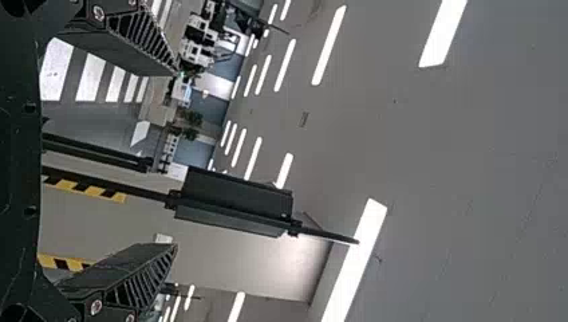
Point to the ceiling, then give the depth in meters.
<469, 167>, 1.72 m
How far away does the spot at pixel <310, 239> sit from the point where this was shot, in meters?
2.70 m, roughly.
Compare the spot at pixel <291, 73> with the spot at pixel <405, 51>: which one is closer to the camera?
The spot at pixel <405, 51> is closer to the camera.
